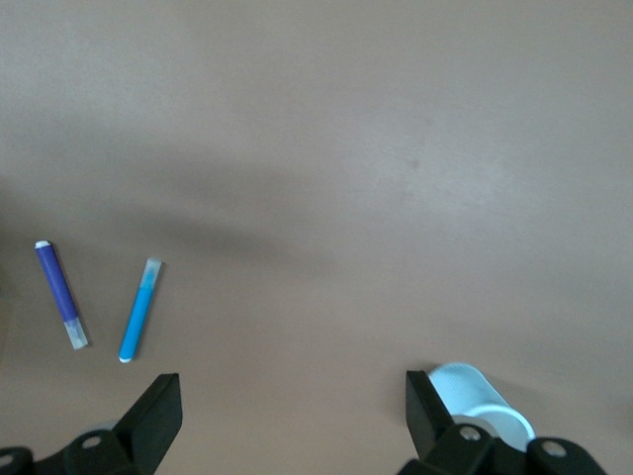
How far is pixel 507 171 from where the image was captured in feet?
1.384

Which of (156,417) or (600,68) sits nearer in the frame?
(156,417)

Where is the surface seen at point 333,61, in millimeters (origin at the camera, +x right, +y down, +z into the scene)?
(16, -188, 405)

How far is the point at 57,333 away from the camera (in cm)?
46.3

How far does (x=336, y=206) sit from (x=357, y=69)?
5.79 inches

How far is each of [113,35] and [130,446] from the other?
434 mm

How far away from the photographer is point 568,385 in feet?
1.528

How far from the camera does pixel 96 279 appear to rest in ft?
1.478

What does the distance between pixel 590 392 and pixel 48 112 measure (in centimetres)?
71.4

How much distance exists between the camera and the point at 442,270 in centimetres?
44.3

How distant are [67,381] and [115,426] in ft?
1.505

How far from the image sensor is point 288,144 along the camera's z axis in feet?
1.379

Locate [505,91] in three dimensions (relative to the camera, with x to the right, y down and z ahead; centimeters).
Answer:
(20.1, -15.8, 40.7)

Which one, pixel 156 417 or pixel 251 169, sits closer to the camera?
pixel 156 417

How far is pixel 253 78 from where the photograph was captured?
16.08 inches

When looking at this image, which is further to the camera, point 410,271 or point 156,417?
point 410,271

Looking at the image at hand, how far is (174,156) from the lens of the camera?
424mm
